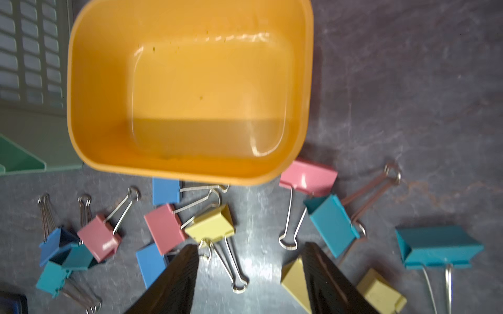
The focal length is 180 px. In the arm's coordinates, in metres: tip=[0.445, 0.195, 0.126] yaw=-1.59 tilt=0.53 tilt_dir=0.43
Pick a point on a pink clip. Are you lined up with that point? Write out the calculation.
Pink clip: pixel (163, 220)
Where the gripper would land: (273, 203)
Offset right in the picture ≈ -0.140 m
Offset up in the picture ≈ -0.030 m
Picture right, in the arm's axes = (cos(yaw), sin(yaw)) = (cos(-1.59), sin(-1.59)) = (-0.019, -1.000)
Picture up, in the arm's axes = (-sin(yaw), cos(yaw)) = (1.000, -0.019)
Move = offset right * picture right + offset up * picture up = -0.140 * (-0.019, -1.000) + (-0.030) * (1.000, -0.019) = (-0.027, 0.141) m
Goal = tip + move = (0.445, 0.195) + (-0.027, 0.141) = (0.418, 0.336) m
Length of the move = sqrt((-0.027)^2 + 0.141^2) = 0.144 m
Lined up (within 0.02 m)? 0.144 >= 0.02, so no
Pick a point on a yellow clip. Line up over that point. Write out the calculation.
Yellow clip: pixel (212, 226)
Where the gripper would land: (273, 203)
Offset right in the picture ≈ -0.069 m
Offset up in the picture ≈ -0.026 m
Picture right, in the arm's axes = (cos(yaw), sin(yaw)) = (cos(-1.59), sin(-1.59)) = (-0.019, -1.000)
Picture up, in the arm's axes = (-sin(yaw), cos(yaw)) = (1.000, -0.019)
Move = offset right * picture right + offset up * picture up = -0.069 * (-0.019, -1.000) + (-0.026) * (1.000, -0.019) = (-0.025, 0.069) m
Goal = tip + move = (0.445, 0.195) + (-0.025, 0.069) = (0.420, 0.264) m
Length of the move = sqrt((-0.025)^2 + 0.069^2) = 0.073 m
Already lined up (within 0.02 m)? 0.073 >= 0.02, so no
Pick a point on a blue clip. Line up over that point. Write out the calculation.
Blue clip: pixel (152, 263)
Where the gripper would land: (273, 203)
Offset right in the picture ≈ -0.152 m
Offset up in the picture ≈ -0.081 m
Picture right, in the arm's axes = (cos(yaw), sin(yaw)) = (cos(-1.59), sin(-1.59)) = (-0.019, -1.000)
Picture up, in the arm's axes = (-sin(yaw), cos(yaw)) = (1.000, -0.019)
Move = offset right * picture right + offset up * picture up = -0.152 * (-0.019, -1.000) + (-0.081) * (1.000, -0.019) = (-0.078, 0.154) m
Goal = tip + move = (0.445, 0.195) + (-0.078, 0.154) = (0.367, 0.349) m
Length of the move = sqrt((-0.078)^2 + 0.154^2) = 0.173 m
Already lined up (within 0.02 m)? 0.173 >= 0.02, so no
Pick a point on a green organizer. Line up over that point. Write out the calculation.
Green organizer: pixel (42, 27)
Where the gripper would land: (273, 203)
Offset right in the picture ≈ -0.329 m
Offset up in the picture ≈ 0.219 m
Picture right, in the arm's axes = (cos(yaw), sin(yaw)) = (cos(-1.59), sin(-1.59)) = (-0.019, -1.000)
Picture up, in the arm's axes = (-sin(yaw), cos(yaw)) = (1.000, -0.019)
Move = offset right * picture right + offset up * picture up = -0.329 * (-0.019, -1.000) + 0.219 * (1.000, -0.019) = (0.225, 0.325) m
Goal = tip + move = (0.445, 0.195) + (0.225, 0.325) = (0.670, 0.520) m
Length of the move = sqrt(0.225^2 + 0.325^2) = 0.395 m
Already lined up (within 0.02 m)? 0.395 >= 0.02, so no
